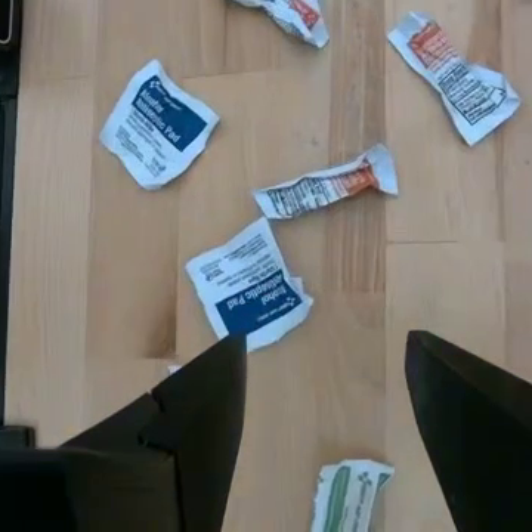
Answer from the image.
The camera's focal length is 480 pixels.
> If this photo were mirrored horizontally, would the green wrapper appear to the right or left of the blue-printed square?
Left
> Which side of the blue-printed square, right or left from the camera's view, is nearer to the green wrapper for a hand to reach in?
Right
